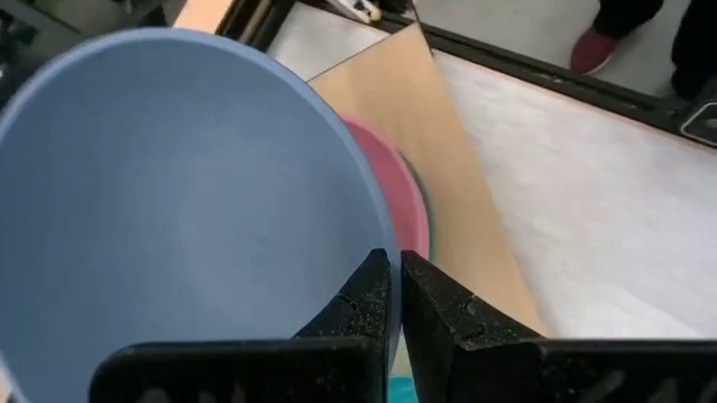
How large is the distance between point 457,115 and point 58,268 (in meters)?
0.26

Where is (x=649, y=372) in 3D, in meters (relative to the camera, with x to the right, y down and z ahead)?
(0.029, 0.017, 0.035)

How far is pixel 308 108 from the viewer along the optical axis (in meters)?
0.12

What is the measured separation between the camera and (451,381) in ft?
0.20

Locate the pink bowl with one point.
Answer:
(404, 195)

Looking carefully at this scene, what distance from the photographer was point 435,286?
0.08 m

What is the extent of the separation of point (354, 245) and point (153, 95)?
0.09 m

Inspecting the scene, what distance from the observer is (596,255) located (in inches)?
10.39

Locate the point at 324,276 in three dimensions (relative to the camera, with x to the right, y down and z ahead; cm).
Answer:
(-1.3, 2.9, 13.8)

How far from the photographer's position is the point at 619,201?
265 mm

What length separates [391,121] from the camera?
307mm

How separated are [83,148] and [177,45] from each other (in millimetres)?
63

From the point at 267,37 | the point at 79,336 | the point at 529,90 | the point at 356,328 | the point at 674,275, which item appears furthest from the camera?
the point at 267,37

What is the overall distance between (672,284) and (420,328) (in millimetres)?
262

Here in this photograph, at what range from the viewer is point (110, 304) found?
14.7 cm

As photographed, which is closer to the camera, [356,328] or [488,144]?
[356,328]

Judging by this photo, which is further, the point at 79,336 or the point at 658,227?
the point at 658,227

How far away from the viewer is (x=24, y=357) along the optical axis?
0.13m
